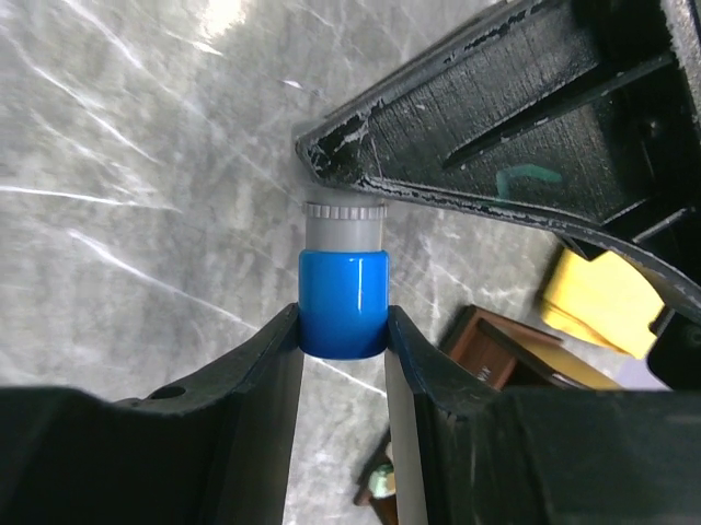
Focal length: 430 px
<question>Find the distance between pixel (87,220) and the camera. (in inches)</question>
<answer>approximately 7.7 in</answer>
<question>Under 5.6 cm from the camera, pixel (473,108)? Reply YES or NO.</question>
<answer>NO</answer>
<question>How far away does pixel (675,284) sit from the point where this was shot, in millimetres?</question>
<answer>approximately 107 mm</answer>
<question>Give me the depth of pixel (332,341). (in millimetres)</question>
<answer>approximately 122 mm</answer>
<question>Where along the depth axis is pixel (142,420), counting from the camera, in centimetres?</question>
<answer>approximately 4.2 cm</answer>
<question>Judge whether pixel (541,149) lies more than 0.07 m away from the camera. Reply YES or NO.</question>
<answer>YES</answer>
